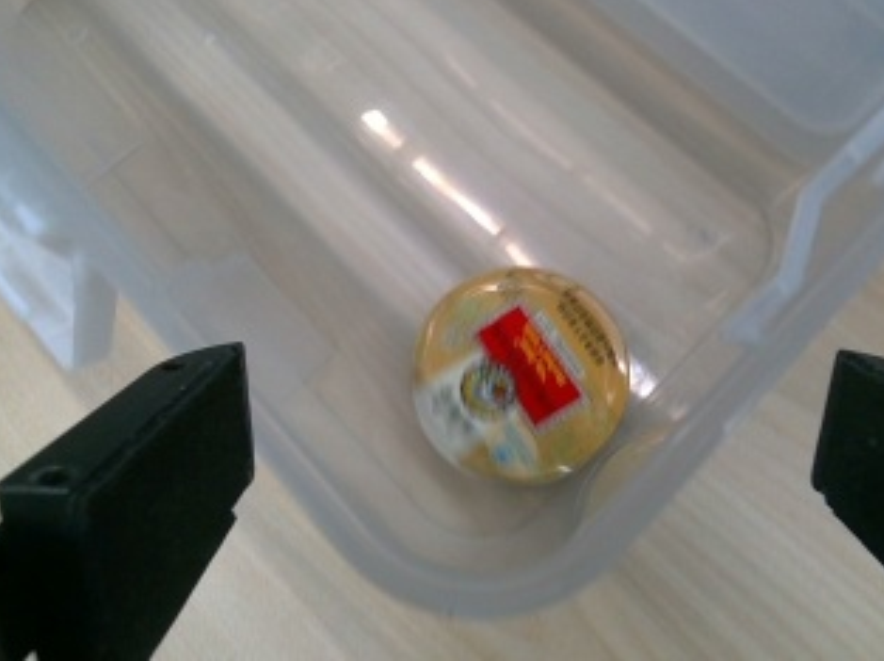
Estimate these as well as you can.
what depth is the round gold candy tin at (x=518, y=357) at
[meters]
0.191 m.

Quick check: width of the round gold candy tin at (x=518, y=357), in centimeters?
6.6 cm.

